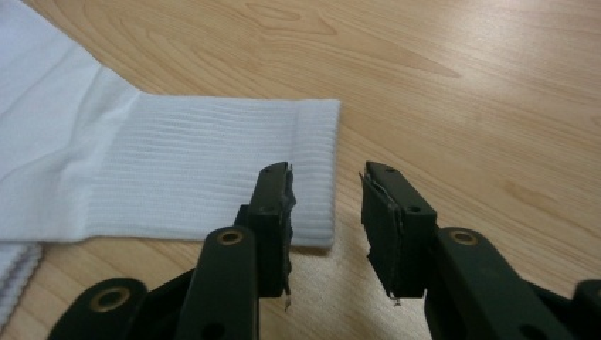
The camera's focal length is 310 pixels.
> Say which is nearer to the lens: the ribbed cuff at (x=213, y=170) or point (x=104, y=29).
the ribbed cuff at (x=213, y=170)
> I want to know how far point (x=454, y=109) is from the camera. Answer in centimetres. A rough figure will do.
15 cm
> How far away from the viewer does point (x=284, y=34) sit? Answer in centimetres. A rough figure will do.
18 cm
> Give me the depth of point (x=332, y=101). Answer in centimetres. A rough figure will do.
15 cm
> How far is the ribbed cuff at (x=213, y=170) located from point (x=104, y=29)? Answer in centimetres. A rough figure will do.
13 cm
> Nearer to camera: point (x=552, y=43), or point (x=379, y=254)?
point (x=379, y=254)
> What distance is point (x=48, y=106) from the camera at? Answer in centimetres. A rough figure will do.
16 cm
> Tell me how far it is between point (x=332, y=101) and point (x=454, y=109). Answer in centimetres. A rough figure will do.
6 cm
